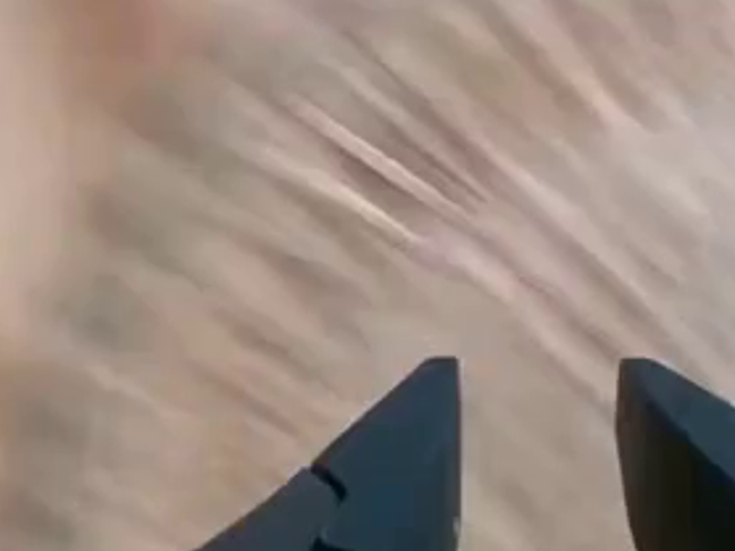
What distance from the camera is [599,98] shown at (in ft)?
0.723

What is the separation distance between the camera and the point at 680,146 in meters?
0.219

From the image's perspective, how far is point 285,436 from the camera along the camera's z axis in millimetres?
219

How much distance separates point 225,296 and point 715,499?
0.537 feet

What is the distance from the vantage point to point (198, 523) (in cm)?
21.9

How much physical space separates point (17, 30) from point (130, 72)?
31 millimetres

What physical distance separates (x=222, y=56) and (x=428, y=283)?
0.079m

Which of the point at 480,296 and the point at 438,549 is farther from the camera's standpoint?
the point at 480,296

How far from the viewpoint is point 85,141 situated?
0.229 metres

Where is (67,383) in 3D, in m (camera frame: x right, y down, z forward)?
(-0.073, 0.026, 0.222)

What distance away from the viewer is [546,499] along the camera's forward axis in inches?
8.49

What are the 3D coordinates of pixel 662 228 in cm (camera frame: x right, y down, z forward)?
(7.8, -1.2, 21.8)

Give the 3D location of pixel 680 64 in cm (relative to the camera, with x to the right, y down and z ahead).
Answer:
(8.4, -5.7, 22.0)

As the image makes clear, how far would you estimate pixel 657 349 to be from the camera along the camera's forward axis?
0.216 meters

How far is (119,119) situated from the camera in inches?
8.94

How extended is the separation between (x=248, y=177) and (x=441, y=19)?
6.5 cm

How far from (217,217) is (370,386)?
2.27 inches

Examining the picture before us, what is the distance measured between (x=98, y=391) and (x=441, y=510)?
0.159 m

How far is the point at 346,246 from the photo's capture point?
221mm

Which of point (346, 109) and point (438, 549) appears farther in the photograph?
point (346, 109)
